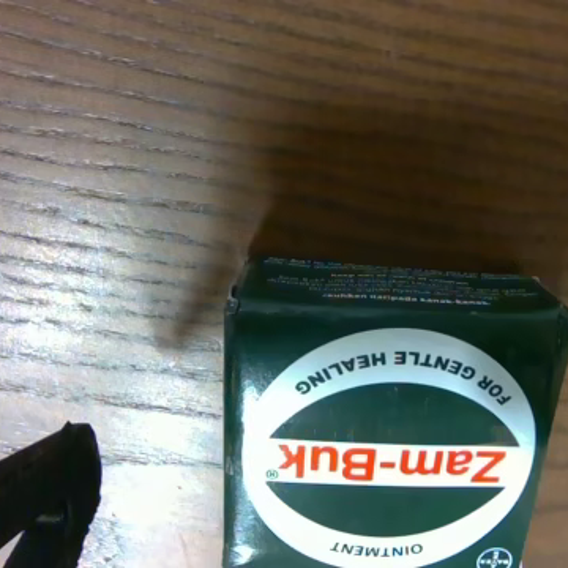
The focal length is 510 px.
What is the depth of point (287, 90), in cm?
10.0
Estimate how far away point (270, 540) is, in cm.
10.1
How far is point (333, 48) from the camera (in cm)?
9.8
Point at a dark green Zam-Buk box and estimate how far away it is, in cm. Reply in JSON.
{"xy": [395, 363], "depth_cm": 8.9}
